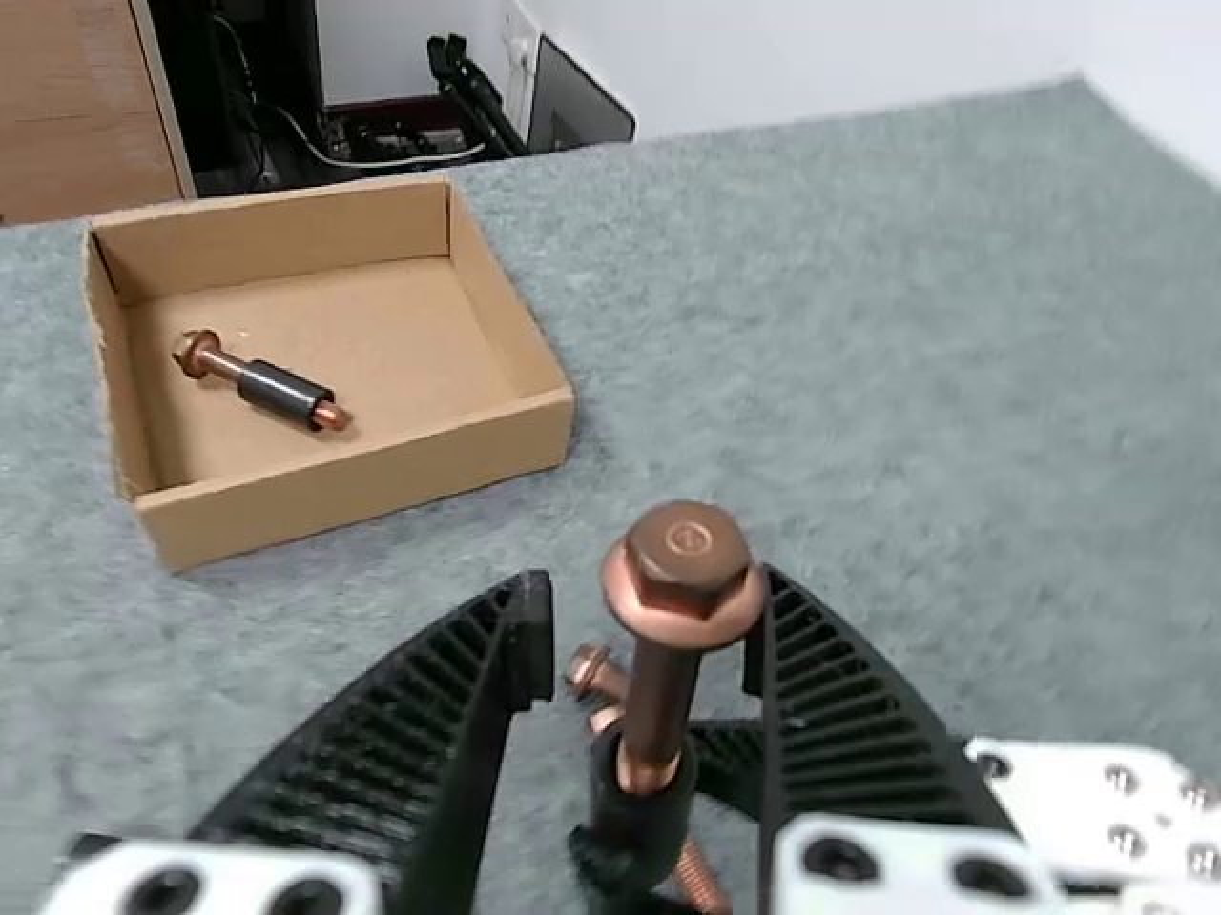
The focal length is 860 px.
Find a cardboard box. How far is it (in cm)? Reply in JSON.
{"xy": [367, 286], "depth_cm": 42.5}
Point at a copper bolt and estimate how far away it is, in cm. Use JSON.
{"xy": [693, 875], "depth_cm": 25.8}
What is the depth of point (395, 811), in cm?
8.5
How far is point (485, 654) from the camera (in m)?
0.112
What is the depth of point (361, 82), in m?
1.518
